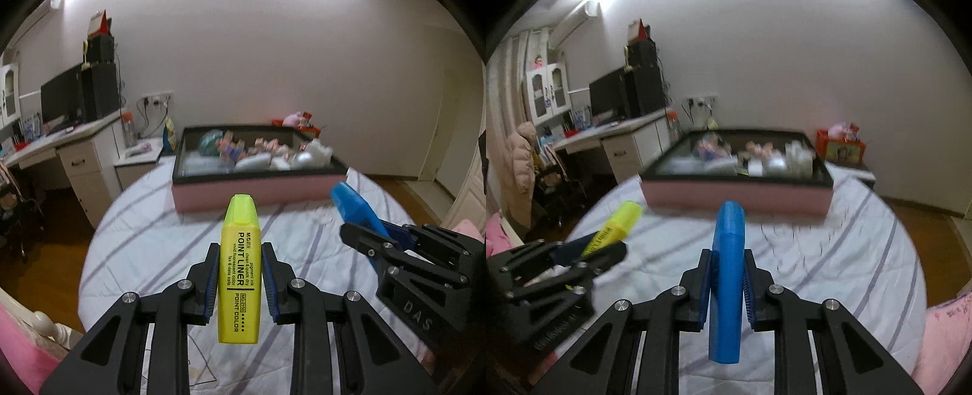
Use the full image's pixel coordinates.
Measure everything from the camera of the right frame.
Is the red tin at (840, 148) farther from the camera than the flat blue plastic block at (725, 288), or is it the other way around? the red tin
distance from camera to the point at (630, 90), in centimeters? 94.0 cm
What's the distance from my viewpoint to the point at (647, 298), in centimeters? 16.3 cm
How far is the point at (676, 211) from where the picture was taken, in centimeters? 27.4 cm
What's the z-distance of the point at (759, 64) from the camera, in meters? 0.973 m
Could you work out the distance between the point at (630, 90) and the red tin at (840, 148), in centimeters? 142.1 cm
